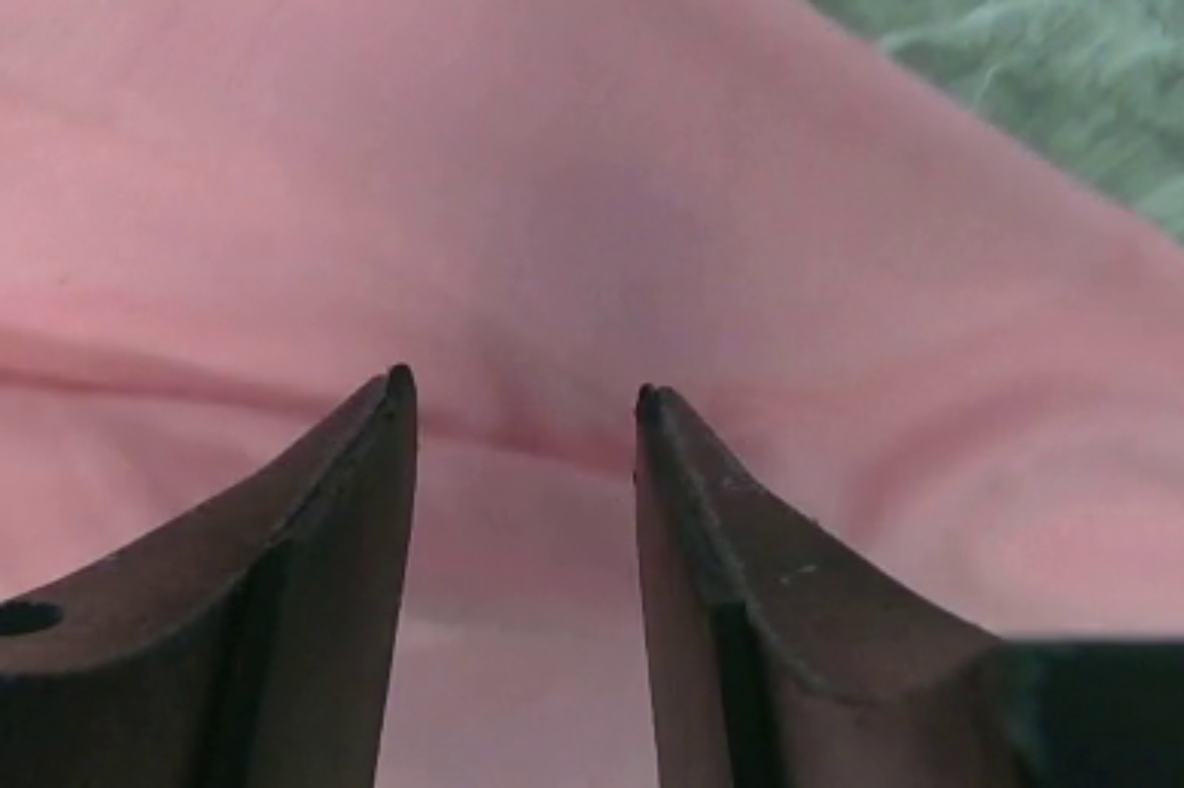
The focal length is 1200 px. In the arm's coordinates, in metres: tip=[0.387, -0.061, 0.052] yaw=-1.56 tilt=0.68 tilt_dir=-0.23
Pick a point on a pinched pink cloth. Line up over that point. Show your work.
Pinched pink cloth: at (120, 59)
Going straight down, the gripper lands at: (491, 332)
Offset right in the image ≈ -0.051 m
Offset up in the image ≈ 0.042 m
Image right, in the arm's axes = (cos(yaw), sin(yaw)) = (cos(-1.56), sin(-1.56)) = (0.011, -1.000)
Image up, in the arm's axes = (-sin(yaw), cos(yaw)) = (1.000, 0.011)
Move = offset right · image right + offset up · image up = -0.051 · (0.011, -1.000) + 0.042 · (1.000, 0.011) = (0.041, 0.051) m
Target = tip + move = (0.387, -0.061) + (0.041, 0.051) = (0.428, -0.010) m
Length of the move = √(0.041² + 0.051²) = 0.065 m
Already lined up (within 0.02 m)? 0.065 ≥ 0.02, so no
